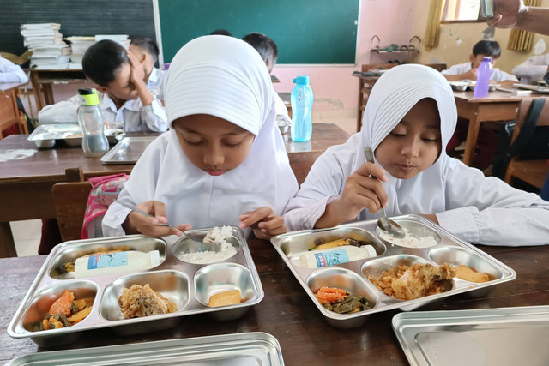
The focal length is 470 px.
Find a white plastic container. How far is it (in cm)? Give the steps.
Pixel: (116, 263)
Edge pixels: (75, 267), (159, 257)
Span in the image = √((159 − 75)² + (267 − 257)²) = 85 px
True span ≈ 10.8 cm
Distance = focal length × true span / span in the image = 470 × 10.8 / 85 = 59.7 cm
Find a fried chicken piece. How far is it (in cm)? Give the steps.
Pixel: (421, 280)
Edge pixels: (394, 291), (454, 269)
Span in the image = √((454 − 394)² + (291 − 269)²) = 64 px
True span ≈ 7.4 cm
Distance = focal length × true span / span in the image = 470 × 7.4 / 64 = 54.3 cm
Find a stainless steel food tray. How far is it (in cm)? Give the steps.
Pixel: (159, 279)
Edge pixels: (21, 303), (256, 272)
Span in the image = √((256 − 21)² + (303 − 272)²) = 237 px
True span ≈ 28.9 cm
Distance = focal length × true span / span in the image = 470 × 28.9 / 237 = 57.3 cm
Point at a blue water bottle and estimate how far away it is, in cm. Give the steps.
Pixel: (301, 110)
Edge pixels: (300, 141), (302, 76)
Span in the image = √((302 − 300)² + (141 − 76)²) = 65 px
True span ≈ 18.1 cm
Distance = focal length × true span / span in the image = 470 × 18.1 / 65 = 130.9 cm
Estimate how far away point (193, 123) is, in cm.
61.5
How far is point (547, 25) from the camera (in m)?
1.097
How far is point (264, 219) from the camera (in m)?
0.687
